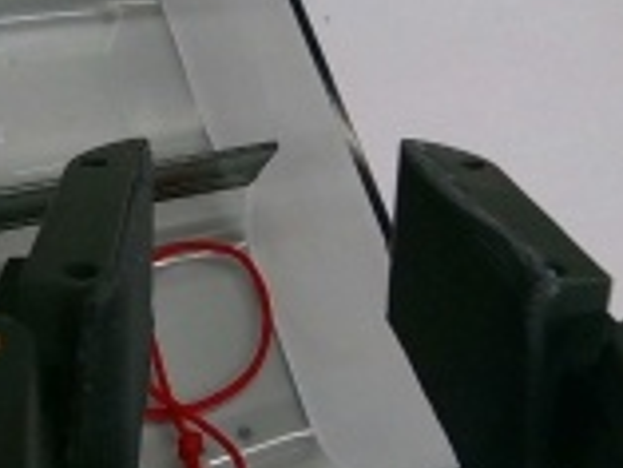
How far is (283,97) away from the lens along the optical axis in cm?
14.7

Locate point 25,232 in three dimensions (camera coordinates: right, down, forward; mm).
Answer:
(-51, 0, 149)

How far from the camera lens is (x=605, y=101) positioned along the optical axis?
227 millimetres

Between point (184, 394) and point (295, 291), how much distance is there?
0.089 feet

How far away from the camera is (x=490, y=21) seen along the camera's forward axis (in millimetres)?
220

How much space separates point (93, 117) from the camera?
16.5cm

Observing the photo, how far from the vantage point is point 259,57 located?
152 mm

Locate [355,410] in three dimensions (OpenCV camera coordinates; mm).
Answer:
(7, 31, 153)

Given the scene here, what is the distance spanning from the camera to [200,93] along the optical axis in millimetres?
173

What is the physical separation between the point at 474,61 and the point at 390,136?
3.5 cm

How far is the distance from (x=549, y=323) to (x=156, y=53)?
122 mm

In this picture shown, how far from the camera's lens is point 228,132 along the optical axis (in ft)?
0.549

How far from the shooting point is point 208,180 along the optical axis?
0.514ft

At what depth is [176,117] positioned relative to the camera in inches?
6.81

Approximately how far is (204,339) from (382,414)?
3.6 centimetres

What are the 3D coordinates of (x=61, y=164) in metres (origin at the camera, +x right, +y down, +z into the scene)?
(-0.048, -0.013, 0.159)

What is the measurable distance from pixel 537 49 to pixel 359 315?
0.368ft
